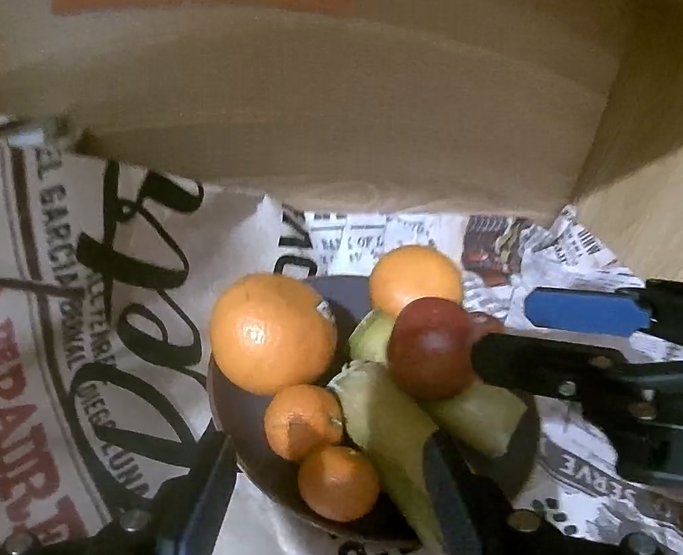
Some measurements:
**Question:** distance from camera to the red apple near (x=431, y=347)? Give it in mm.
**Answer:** 180 mm or so.

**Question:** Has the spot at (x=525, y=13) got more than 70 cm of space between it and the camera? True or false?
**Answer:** false

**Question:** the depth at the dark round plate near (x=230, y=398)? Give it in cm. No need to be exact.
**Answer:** The depth is 20 cm.

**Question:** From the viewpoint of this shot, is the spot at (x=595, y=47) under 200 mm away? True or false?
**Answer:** false

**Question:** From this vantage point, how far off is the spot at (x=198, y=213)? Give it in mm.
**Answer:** About 236 mm from the camera.

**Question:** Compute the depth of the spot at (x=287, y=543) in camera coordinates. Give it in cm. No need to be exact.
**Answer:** Around 16 cm.

